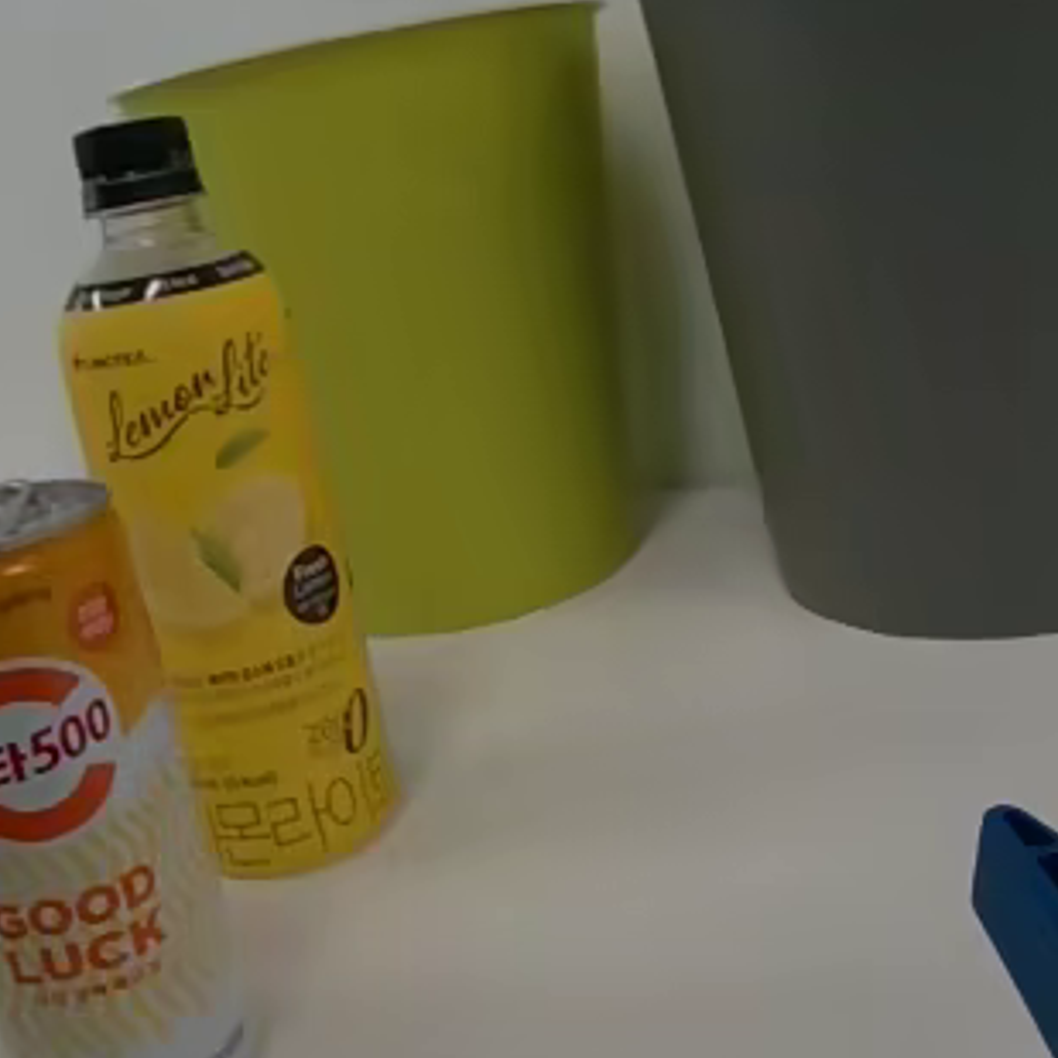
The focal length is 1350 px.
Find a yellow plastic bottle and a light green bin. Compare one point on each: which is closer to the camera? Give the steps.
Yellow plastic bottle: at (220, 518), depth ≈ 34.5 cm
Light green bin: at (436, 316), depth ≈ 49.2 cm
Depths: 34.5 < 49.2
Closer to the camera: yellow plastic bottle
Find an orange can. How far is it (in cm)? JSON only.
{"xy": [70, 830], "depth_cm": 25.4}
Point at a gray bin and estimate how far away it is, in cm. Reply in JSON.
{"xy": [984, 265], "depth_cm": 39.5}
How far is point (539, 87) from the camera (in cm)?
48.9
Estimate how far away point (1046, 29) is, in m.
0.368
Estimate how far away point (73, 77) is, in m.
0.743
